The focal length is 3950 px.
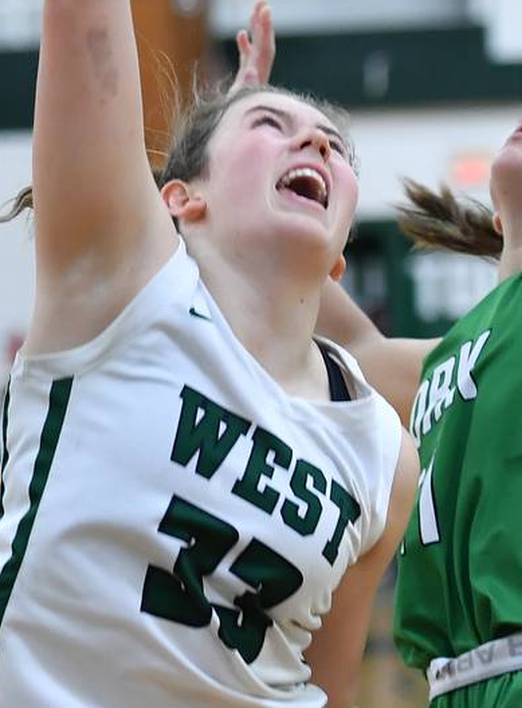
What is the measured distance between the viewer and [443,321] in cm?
2392

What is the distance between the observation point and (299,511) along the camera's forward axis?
3928 millimetres

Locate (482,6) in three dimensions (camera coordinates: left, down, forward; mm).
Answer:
(-1376, -2165, 24469)

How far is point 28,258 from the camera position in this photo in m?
25.2

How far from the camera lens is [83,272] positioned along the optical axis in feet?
12.5

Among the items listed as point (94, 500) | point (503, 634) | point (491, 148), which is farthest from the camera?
point (491, 148)

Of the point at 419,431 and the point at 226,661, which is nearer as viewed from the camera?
the point at 226,661

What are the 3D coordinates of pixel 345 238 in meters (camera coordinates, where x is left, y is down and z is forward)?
(-0.09, -0.13, 4.31)

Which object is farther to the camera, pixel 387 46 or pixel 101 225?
pixel 387 46

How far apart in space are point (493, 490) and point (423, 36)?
19157 millimetres

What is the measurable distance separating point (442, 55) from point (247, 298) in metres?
19.7

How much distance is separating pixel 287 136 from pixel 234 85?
713 millimetres

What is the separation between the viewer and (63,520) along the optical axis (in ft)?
12.4

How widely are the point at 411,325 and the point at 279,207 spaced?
776 inches

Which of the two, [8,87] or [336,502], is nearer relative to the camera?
[336,502]

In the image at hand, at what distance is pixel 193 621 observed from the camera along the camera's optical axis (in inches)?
150

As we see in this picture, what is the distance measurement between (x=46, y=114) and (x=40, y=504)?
15.1 inches

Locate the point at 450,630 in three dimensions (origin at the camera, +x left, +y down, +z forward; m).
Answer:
(-0.23, 0.34, 4.84)

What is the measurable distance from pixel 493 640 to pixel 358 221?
1902cm

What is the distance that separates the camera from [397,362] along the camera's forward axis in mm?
5886

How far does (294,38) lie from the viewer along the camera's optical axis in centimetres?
2405

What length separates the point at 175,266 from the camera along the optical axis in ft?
12.8

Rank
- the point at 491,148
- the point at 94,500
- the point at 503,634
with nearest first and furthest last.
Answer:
the point at 94,500
the point at 503,634
the point at 491,148
